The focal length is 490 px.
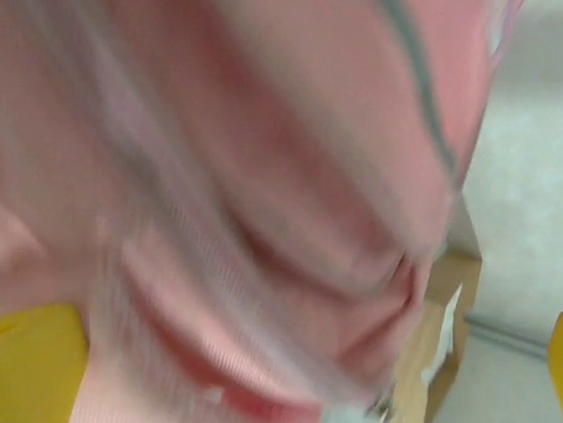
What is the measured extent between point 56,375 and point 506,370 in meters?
0.934

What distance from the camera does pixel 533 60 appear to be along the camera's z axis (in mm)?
477

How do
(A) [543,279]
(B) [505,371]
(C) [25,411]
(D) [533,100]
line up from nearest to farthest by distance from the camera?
(C) [25,411], (D) [533,100], (A) [543,279], (B) [505,371]

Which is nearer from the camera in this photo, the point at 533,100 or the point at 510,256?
the point at 533,100

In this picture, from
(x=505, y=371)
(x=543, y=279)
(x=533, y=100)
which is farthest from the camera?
(x=505, y=371)

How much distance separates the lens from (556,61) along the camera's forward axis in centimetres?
46.3

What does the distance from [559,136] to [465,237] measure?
0.268 metres

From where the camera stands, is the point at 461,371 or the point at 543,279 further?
the point at 461,371

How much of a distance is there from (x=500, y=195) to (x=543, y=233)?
0.084m

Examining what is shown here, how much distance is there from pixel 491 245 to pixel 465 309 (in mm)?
137

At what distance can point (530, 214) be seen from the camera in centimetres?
64.6

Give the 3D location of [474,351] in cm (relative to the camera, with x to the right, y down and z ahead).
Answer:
(36.3, 26.3, 90.8)

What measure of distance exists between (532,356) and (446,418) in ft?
0.633

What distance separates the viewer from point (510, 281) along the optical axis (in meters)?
0.787

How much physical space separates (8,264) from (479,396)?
906 millimetres

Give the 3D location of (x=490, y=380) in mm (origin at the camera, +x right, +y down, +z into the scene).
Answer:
(376, 303, 867)

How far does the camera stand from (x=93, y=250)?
0.350 ft

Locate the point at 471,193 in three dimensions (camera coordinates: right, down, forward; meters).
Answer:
(0.272, -0.026, 0.680)

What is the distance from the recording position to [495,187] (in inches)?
25.38

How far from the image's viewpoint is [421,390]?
2.132ft

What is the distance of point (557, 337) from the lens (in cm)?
9.1

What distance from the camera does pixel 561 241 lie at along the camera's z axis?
25.66 inches
